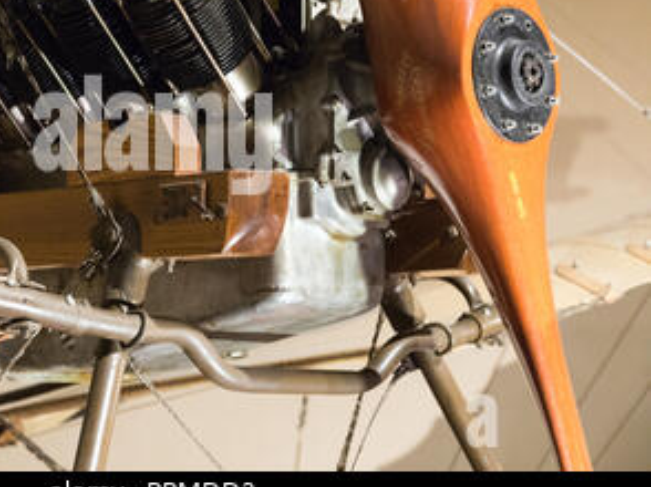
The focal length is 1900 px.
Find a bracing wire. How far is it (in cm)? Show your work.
Pixel: (173, 415)
Edge pixels: (129, 357), (222, 470)
Apparent size = sqrt((222 - 129)**2 + (470 - 357)**2) = 146 px
Real size ~ 25.1 cm
Distance = focal length * real size / apparent size = 1900 * 25.1 / 146 = 326.6 cm
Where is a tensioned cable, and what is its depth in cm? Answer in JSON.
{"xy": [3, 421], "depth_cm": 413.9}
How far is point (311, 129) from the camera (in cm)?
330.6
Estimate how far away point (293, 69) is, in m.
3.364
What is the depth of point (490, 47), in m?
3.056
